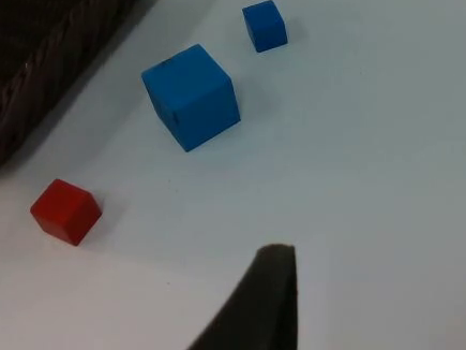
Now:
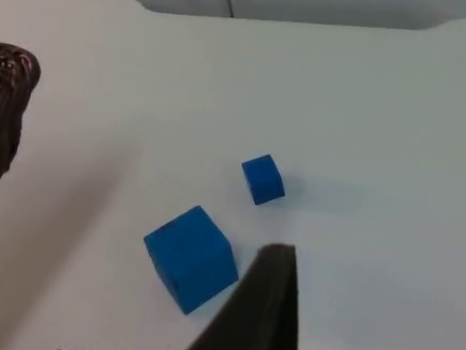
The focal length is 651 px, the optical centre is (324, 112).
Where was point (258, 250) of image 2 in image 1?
[260, 93]
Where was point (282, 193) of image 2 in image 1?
[284, 41]
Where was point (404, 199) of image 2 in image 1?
[411, 47]
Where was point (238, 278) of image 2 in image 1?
[239, 119]
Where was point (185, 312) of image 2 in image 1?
[186, 150]
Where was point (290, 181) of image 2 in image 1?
[293, 27]
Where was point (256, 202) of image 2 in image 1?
[258, 49]
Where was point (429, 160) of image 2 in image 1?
[438, 10]
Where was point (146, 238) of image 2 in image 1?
[143, 74]
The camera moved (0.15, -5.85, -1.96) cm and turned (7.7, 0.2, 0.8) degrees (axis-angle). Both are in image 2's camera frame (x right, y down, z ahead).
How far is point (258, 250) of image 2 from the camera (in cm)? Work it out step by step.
Same point in image 1: (260, 93)
Lens distortion: small
With the camera's turn undone = (260, 93) rotated by (-7.7, -0.2, -0.8) degrees = (258, 182)
Parallax in y = 182 - 250 = -68 px
Pixels from centre = 182 - 112 = 70 px
Depth = (focal length * move down - pixels from centre * move ahead) / parallax = (651 * (-5.85) - 70 * (-1.96)) / (-68) = (-3808.35 - (-137.2)) / (-68) = -3671.15 / (-68) = 54.0 cm
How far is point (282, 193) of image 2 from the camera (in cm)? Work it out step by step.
Same point in image 1: (284, 41)
Lens distortion: small
With the camera's turn undone = (284, 41) rotated by (-7.7, -0.2, -0.8) degrees = (282, 129)
Parallax in y = 129 - 193 = -64 px
Pixels from centre = 129 - 112 = 17 px
Depth = (focal length * move down - pixels from centre * move ahead) / parallax = (651 * (-5.85) - 17 * (-1.96)) / (-64) = (-3808.35 - (-33.32)) / (-64) = -3775.03 / (-64) = 59.0 cm
